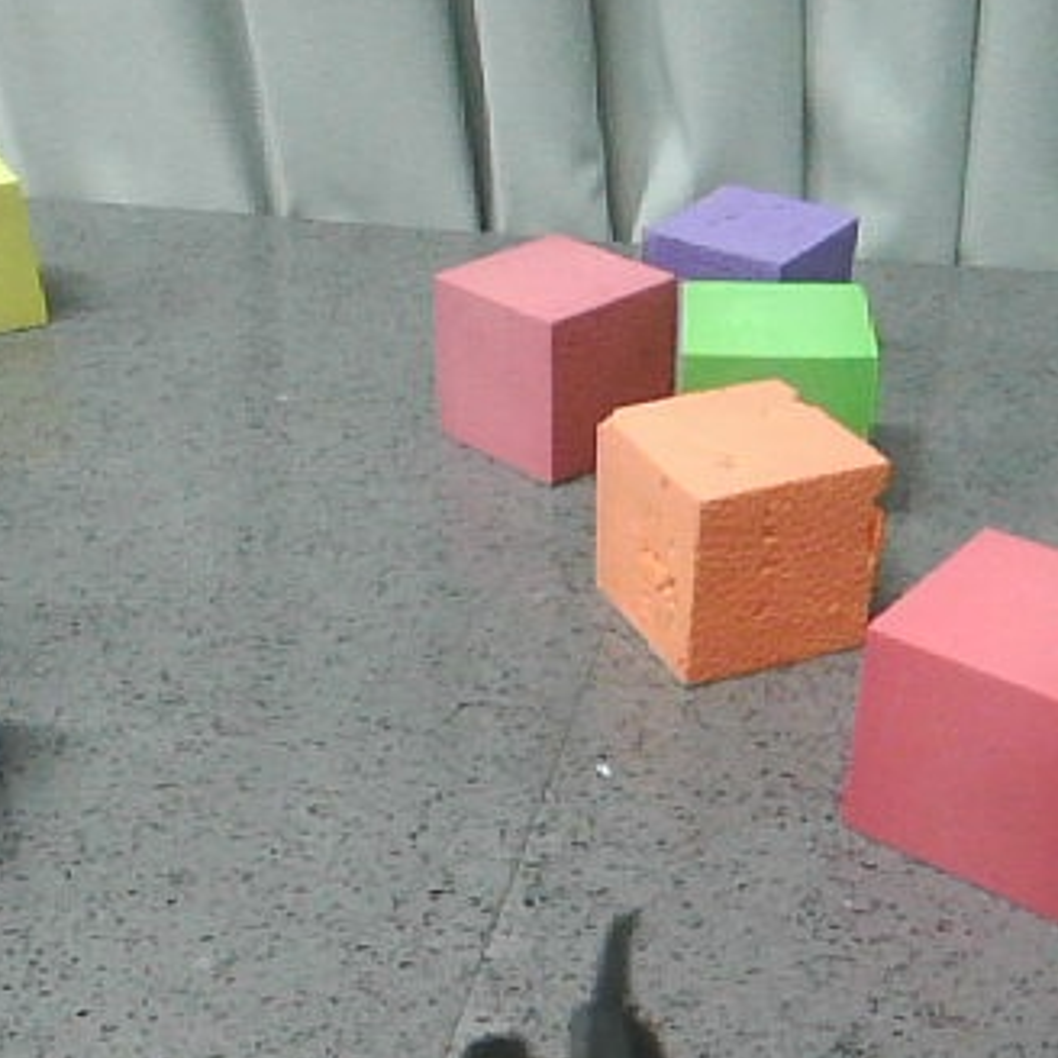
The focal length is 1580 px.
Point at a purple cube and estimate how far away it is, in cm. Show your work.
Pixel: (743, 233)
Endpoints: (646, 232), (856, 236)
Size in pixels = sqrt((856 - 646)^2 + (236 - 232)^2) = 210 px
True size: about 7.8 cm
Depth = focal length * true size / size in pixels = 1580 * 7.8 / 210 = 58.7 cm
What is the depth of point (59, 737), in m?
0.435
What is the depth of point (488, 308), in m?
0.535
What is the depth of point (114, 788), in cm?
41.7
